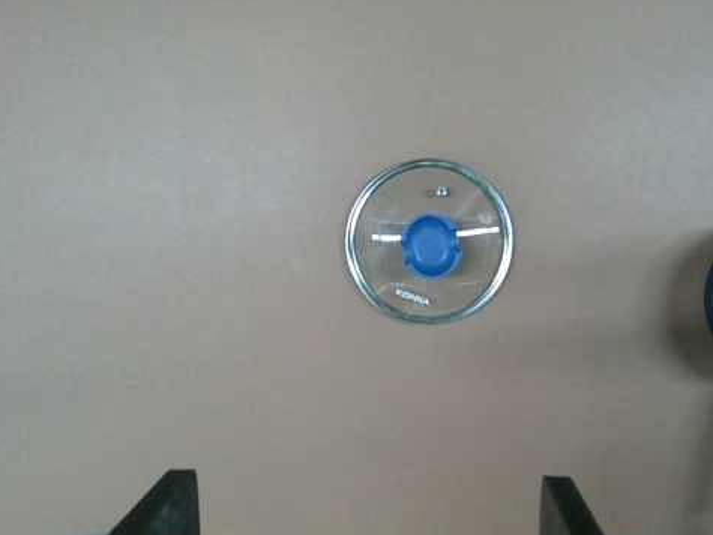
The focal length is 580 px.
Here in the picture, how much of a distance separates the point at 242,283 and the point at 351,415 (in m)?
0.18

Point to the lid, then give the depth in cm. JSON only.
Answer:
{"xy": [430, 241], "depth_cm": 55.1}

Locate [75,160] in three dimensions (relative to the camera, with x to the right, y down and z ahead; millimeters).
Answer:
(-289, -110, 630)

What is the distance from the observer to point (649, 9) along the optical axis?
22.49 inches

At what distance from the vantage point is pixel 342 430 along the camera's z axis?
635mm

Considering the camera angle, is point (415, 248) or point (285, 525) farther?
point (285, 525)

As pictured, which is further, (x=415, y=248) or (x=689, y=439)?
(x=689, y=439)

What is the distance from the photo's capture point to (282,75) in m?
0.61

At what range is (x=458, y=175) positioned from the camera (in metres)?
0.60

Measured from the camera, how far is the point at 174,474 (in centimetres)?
14.8

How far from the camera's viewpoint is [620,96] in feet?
1.91

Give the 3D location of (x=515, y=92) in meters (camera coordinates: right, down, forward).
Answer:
(0.163, -0.179, 0.589)

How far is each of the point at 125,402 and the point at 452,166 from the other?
434 millimetres

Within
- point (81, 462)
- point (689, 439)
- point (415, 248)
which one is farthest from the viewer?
point (81, 462)

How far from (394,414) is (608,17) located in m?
0.47

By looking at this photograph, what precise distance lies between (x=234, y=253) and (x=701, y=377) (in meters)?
0.52

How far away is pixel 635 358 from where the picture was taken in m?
0.60

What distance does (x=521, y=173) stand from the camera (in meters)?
0.60
